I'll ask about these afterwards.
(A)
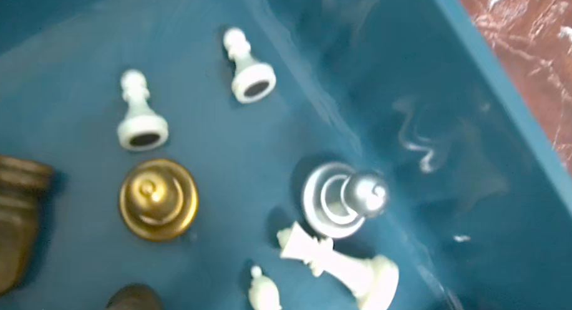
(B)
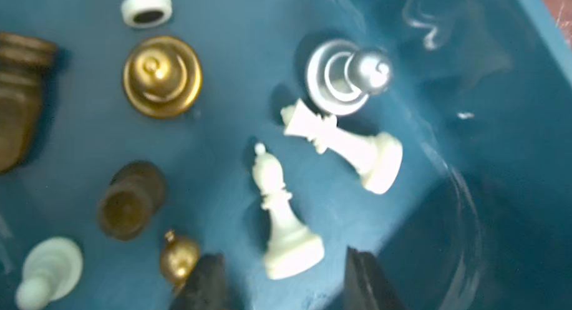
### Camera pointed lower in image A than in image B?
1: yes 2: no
2

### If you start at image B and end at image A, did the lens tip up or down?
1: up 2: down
1

